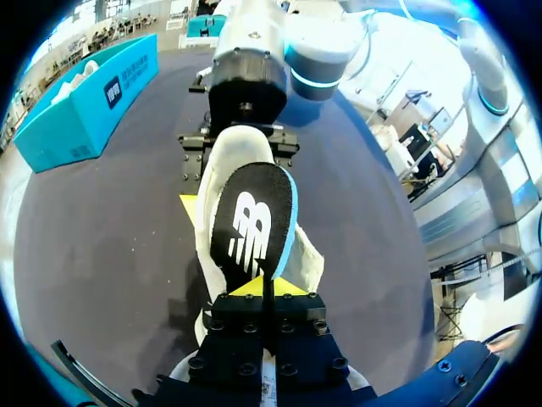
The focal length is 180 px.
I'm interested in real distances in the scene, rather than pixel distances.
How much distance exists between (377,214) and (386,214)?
3.1 cm

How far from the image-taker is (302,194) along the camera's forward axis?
0.260m

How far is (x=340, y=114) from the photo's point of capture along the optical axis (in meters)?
0.418

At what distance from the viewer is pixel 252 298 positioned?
8.4 cm

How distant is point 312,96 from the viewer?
0.957ft

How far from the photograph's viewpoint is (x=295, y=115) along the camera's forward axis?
1.153 feet

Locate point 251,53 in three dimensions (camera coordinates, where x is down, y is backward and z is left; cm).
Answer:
(-12.9, -10.8, 1.5)

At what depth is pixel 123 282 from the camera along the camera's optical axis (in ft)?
0.474

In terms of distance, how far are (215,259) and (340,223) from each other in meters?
0.197

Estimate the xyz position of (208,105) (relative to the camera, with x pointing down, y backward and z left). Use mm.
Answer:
(-206, -304, 122)

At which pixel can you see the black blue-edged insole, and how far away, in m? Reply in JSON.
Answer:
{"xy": [252, 224], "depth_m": 0.117}

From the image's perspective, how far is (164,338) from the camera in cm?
13.2

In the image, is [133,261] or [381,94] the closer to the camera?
[133,261]

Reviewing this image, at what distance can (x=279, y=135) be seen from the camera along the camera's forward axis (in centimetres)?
18.0

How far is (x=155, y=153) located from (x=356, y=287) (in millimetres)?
358

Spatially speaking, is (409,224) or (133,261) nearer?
(133,261)

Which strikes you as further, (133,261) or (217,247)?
(133,261)

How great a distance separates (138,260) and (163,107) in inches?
11.73
